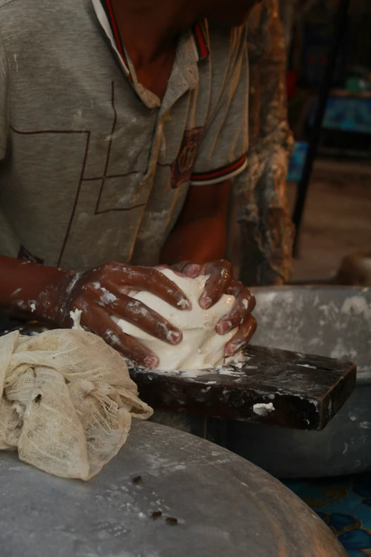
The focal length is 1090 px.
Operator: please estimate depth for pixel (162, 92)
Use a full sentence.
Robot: The camera depth at pixel (162, 92) is 1.43 m.
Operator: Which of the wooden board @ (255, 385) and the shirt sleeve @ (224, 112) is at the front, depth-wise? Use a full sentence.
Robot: Between the wooden board @ (255, 385) and the shirt sleeve @ (224, 112), the one more in the foreground is the wooden board.
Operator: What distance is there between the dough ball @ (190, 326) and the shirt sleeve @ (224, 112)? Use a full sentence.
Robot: In the real scene, the dough ball @ (190, 326) and the shirt sleeve @ (224, 112) are separated by 0.41 m, point to point.
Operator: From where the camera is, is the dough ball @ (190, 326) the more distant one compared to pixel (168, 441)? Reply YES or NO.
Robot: YES
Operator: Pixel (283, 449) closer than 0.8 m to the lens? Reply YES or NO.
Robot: NO
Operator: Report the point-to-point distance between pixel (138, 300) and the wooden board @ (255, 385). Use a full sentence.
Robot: As the crow flies, pixel (138, 300) to the wooden board @ (255, 385) is 0.17 m.
